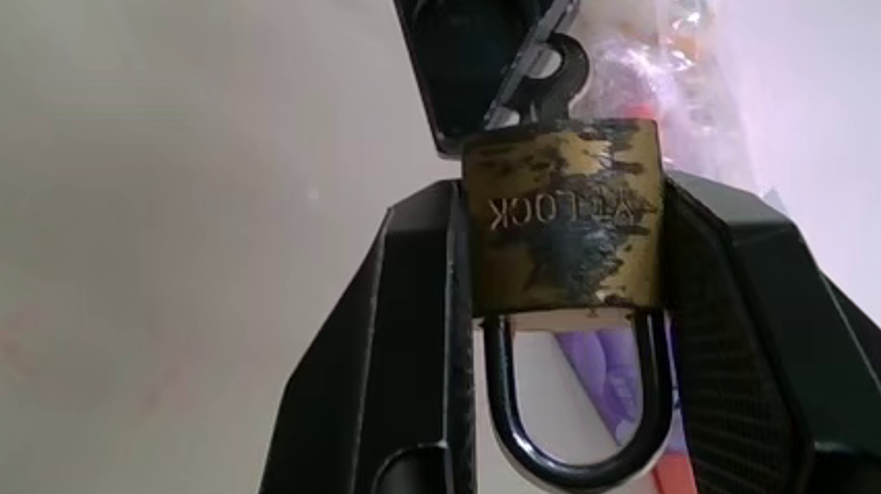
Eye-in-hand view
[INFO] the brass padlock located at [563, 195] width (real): 22 millimetres.
